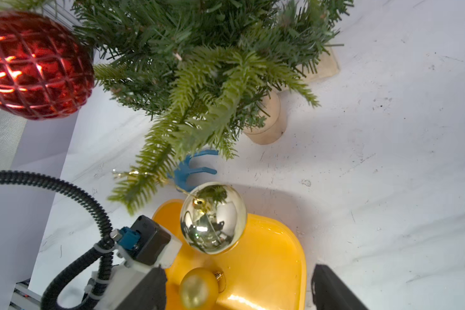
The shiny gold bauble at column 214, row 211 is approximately 59mm in width.
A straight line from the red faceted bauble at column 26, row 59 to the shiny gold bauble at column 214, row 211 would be 152mm long.
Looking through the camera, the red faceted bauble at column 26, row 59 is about 119mm away.
